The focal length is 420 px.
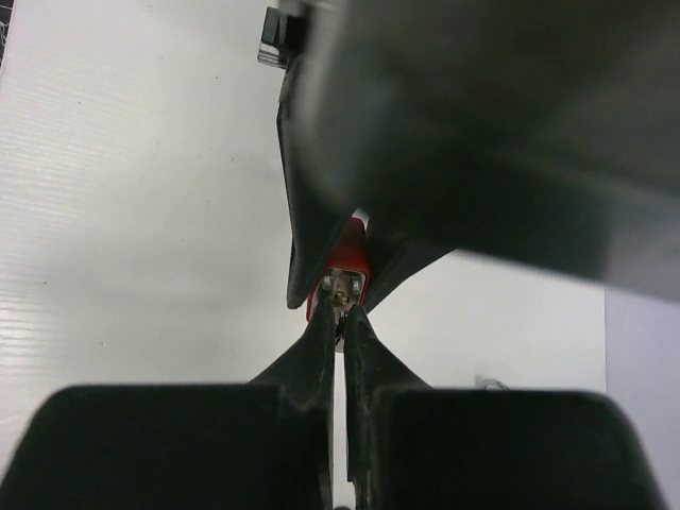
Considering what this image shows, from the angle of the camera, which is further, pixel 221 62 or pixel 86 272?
pixel 221 62

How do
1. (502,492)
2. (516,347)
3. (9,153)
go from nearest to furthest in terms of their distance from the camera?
(502,492) < (9,153) < (516,347)

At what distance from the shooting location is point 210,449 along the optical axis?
0.102ft

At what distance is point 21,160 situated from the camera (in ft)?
0.737

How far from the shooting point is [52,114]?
234 millimetres

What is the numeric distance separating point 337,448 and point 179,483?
62mm

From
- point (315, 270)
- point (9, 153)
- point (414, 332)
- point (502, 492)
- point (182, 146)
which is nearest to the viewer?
point (502, 492)

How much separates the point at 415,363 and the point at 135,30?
33.4 centimetres

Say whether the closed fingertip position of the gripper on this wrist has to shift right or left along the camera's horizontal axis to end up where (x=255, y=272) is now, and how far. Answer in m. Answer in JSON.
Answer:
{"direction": "left", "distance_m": 0.062}

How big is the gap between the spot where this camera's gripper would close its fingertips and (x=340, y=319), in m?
0.021

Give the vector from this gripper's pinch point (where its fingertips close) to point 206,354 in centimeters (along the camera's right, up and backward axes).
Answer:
(-9.0, -4.4, -12.4)

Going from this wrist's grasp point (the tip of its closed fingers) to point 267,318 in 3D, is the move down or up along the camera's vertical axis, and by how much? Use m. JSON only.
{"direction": "down", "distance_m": 0.023}

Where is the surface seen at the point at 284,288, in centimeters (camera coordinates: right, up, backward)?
(-4.4, -2.1, -30.9)

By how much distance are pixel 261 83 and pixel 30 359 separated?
233 millimetres

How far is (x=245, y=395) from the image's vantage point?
3.4 cm

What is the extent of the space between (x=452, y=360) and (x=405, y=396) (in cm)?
39.7

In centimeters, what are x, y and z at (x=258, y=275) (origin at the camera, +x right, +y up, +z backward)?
(-6.1, -1.1, -29.8)

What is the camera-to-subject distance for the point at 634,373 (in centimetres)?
56.4

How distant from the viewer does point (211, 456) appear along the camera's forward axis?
3.1cm

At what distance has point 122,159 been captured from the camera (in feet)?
0.830

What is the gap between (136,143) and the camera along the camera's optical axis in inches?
10.15

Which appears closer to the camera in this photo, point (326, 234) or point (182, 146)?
point (326, 234)

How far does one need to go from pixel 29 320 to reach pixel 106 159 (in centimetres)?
10.0

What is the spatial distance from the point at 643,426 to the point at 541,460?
0.677 m

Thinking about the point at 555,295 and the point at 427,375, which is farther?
the point at 555,295

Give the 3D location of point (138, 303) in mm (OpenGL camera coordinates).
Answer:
(-125, -27, -252)

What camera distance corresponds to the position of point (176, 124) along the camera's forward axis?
0.273 m
